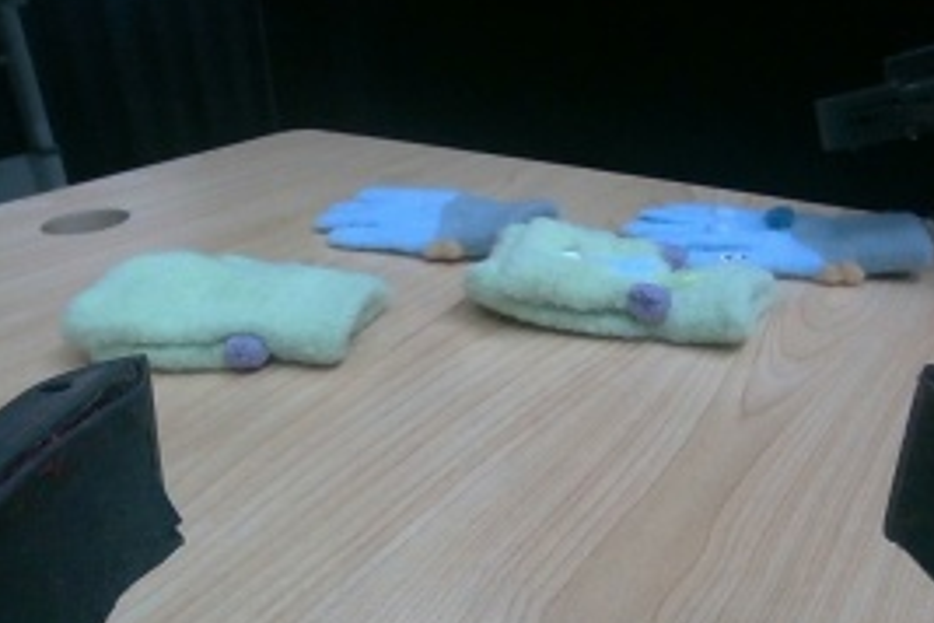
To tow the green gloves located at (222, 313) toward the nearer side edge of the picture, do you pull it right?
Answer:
no
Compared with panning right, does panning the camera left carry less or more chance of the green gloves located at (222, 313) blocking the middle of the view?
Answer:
more
